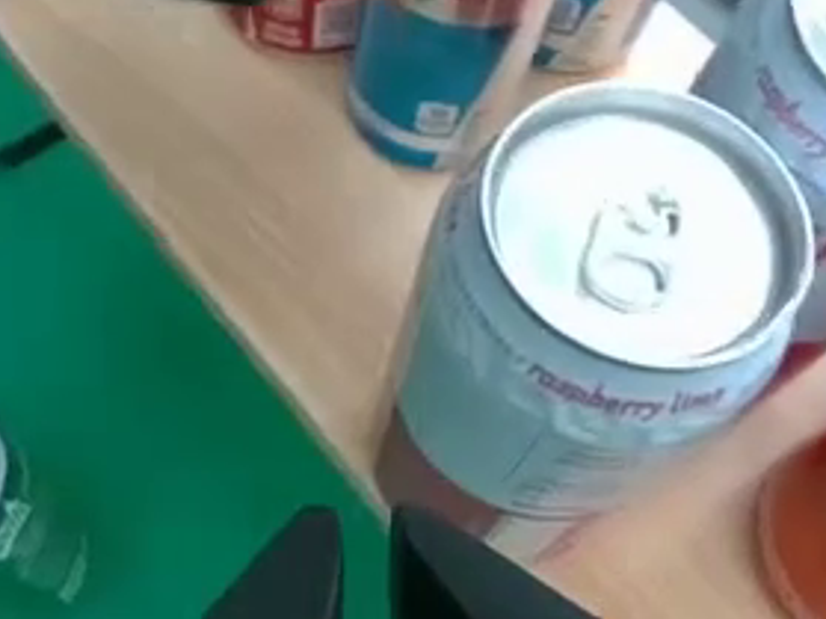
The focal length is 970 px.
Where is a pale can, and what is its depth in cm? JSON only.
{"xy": [593, 309], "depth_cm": 15.4}
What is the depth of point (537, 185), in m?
0.160
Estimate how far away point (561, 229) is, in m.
0.158
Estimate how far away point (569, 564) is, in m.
0.257
